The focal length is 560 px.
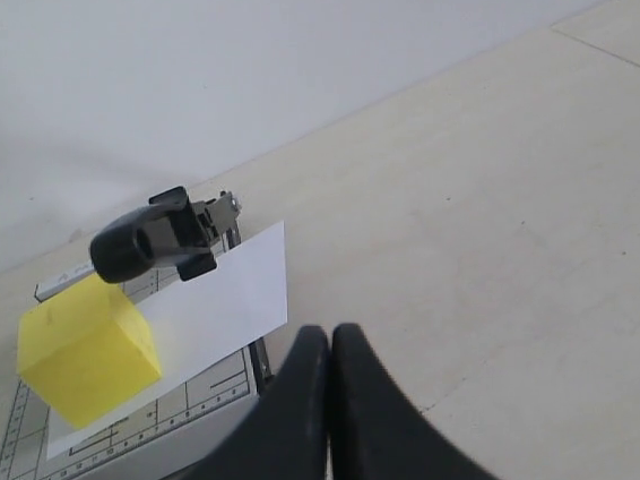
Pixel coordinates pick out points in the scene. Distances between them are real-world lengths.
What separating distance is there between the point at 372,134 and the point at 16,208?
0.390m

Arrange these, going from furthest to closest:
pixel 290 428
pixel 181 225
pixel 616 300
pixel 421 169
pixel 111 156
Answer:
pixel 111 156
pixel 421 169
pixel 616 300
pixel 181 225
pixel 290 428

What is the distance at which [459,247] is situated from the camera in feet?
1.340

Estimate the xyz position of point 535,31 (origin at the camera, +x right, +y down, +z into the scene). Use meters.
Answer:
(0.244, -0.236, 0.622)

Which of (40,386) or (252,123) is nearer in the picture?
(40,386)

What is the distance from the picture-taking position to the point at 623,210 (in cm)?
37.7

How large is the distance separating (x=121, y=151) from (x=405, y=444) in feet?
1.916

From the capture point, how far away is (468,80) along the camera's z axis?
0.590 meters

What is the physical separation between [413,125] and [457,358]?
0.962 feet

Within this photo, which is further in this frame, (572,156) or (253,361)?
(572,156)

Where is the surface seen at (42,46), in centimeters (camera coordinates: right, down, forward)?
(-25.9, -18.0, 52.4)

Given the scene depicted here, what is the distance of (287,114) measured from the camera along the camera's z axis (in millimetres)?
617

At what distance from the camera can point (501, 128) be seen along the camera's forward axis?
50.1 centimetres

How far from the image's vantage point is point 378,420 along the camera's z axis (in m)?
0.081

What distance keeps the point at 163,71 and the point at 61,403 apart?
34.3 cm

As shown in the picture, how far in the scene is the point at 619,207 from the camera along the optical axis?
38.0 cm

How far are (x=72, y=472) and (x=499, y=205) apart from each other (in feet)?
1.101

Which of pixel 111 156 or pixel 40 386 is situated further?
pixel 111 156

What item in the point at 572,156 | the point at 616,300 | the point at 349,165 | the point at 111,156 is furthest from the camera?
the point at 111,156

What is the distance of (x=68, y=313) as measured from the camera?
0.354 metres

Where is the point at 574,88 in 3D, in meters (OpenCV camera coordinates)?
(0.234, -0.139, 0.505)

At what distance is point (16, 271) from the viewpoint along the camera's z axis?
64.2cm

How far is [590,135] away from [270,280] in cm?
28.4
